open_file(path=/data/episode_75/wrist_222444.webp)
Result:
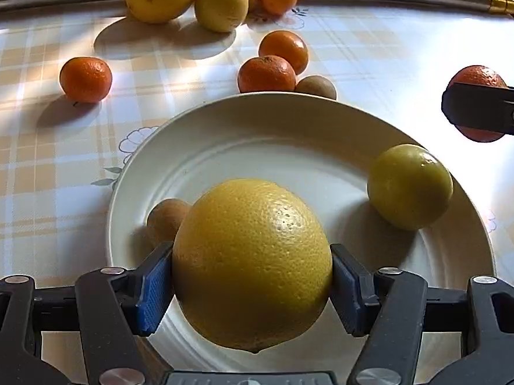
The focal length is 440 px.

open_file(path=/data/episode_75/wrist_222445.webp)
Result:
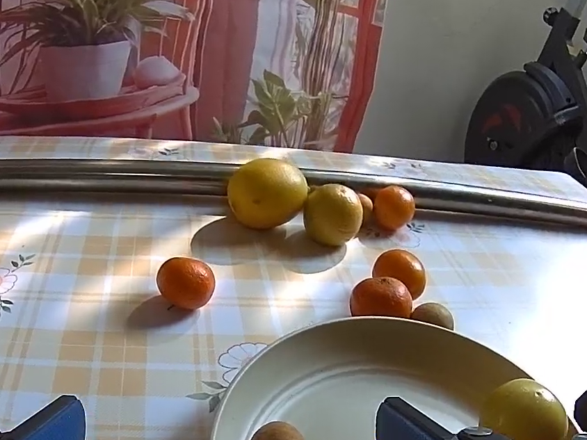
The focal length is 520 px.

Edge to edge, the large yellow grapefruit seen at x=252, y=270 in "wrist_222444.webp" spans 46 millimeters.
